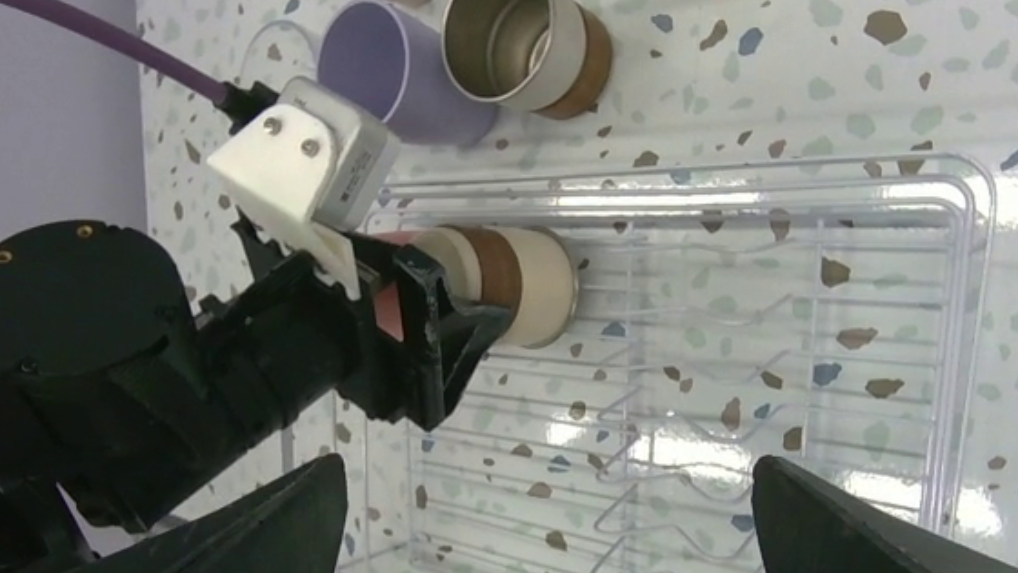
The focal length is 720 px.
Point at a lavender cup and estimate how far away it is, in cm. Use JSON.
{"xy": [380, 59], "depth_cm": 46.2}
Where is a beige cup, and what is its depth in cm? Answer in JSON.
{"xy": [526, 50], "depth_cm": 46.3}
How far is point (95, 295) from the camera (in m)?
0.21
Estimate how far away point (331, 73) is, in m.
0.44
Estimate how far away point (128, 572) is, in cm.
8.6
